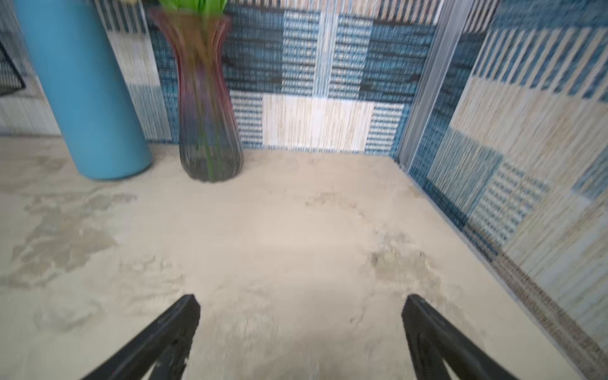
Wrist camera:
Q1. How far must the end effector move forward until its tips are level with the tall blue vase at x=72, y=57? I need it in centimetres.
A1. Along where the gripper points, the separation between its tips and the tall blue vase at x=72, y=57 is 23.8 centimetres.

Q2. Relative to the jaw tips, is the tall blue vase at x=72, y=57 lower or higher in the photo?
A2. The tall blue vase at x=72, y=57 is higher in the photo.

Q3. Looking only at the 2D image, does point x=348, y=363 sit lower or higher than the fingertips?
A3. In the 2D image, point x=348, y=363 appears lower than the fingertips.

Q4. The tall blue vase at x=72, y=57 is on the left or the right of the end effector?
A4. Relative to the gripper, the tall blue vase at x=72, y=57 is on the left.

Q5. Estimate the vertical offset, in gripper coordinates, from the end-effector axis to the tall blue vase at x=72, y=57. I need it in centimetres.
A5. The up/down offset of the tall blue vase at x=72, y=57 from the tool axis, in the gripper's own frame, is 10.3 centimetres up.

